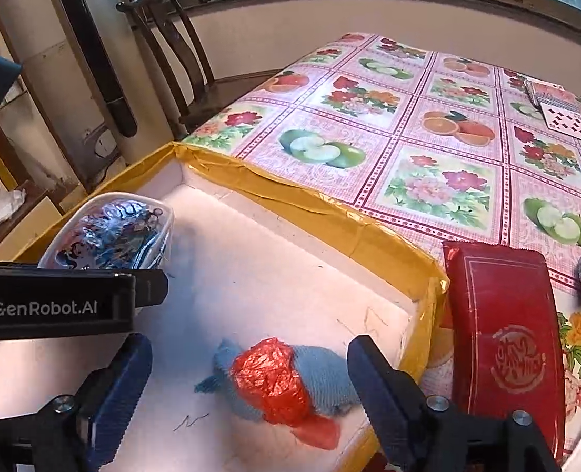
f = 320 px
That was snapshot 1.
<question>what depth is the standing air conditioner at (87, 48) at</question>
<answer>125.8 cm</answer>
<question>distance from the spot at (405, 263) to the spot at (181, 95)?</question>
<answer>113.3 cm</answer>
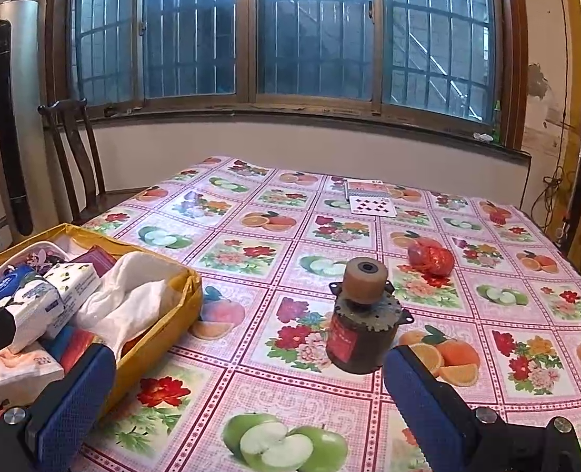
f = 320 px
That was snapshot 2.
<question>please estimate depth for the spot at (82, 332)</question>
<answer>19.8 cm</answer>
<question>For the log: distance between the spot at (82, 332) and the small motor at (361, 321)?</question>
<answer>21.2 cm</answer>
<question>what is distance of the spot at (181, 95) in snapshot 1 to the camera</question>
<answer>106.2 cm</answer>
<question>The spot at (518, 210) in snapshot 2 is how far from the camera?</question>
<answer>66.7 cm</answer>
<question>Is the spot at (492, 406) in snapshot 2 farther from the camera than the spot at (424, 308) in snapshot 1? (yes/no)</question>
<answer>yes</answer>
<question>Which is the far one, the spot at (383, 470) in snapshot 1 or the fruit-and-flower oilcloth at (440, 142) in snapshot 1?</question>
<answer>the fruit-and-flower oilcloth at (440, 142) in snapshot 1</answer>
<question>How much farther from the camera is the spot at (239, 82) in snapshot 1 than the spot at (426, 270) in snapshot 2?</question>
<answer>88.8 cm</answer>
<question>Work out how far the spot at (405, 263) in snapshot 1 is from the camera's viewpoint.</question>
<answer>17.0 cm</answer>
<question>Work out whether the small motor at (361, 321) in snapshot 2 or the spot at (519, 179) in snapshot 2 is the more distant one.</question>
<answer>the spot at (519, 179) in snapshot 2</answer>
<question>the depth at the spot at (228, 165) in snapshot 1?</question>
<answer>22.6 cm</answer>
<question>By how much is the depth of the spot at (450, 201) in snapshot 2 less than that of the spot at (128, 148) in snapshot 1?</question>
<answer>108.8 cm</answer>
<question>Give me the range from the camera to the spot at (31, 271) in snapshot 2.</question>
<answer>18.6 cm</answer>
